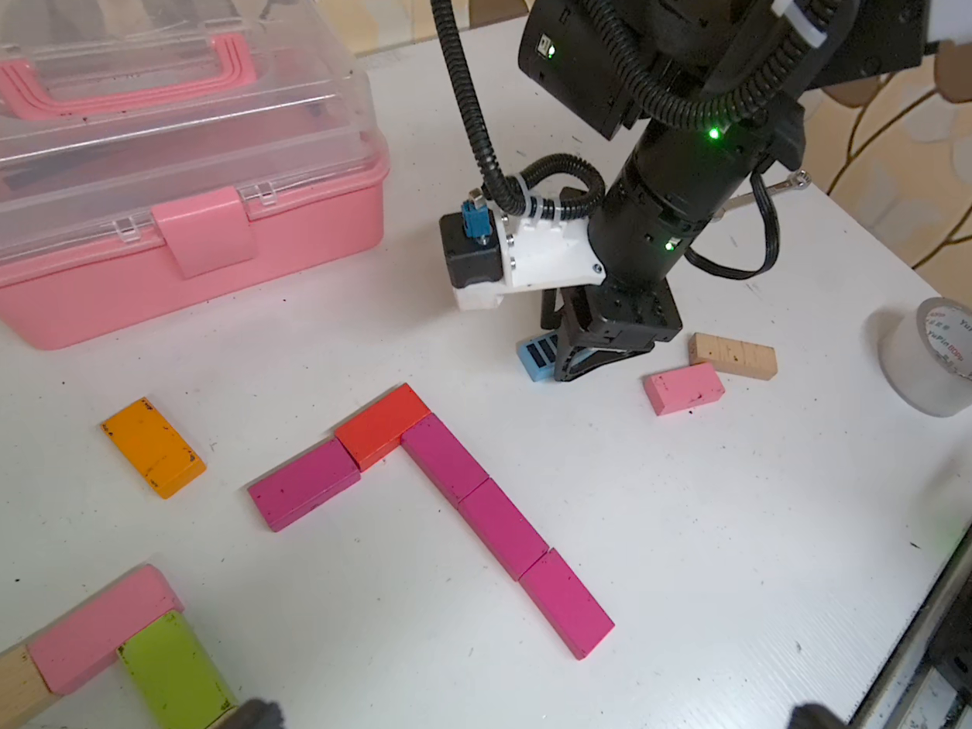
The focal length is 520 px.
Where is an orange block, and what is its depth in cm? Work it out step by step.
Location: (139, 431)
Endpoints: (121, 410), (186, 484)
Size in the image = √((186 − 121)² + (484 − 410)²) = 98 px
Actual size ≈ 6.1 cm
Depth = focal length × actual size / size in the image = 520 × 6.1 / 98 = 32.4 cm
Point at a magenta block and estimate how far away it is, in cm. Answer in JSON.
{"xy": [320, 472], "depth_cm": 32.6}
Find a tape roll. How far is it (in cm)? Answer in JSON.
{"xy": [945, 360], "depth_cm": 48.3}
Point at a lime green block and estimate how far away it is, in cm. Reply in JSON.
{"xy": [175, 676], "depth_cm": 26.3}
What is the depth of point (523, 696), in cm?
30.4
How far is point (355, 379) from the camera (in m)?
0.372
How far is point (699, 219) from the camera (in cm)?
28.5
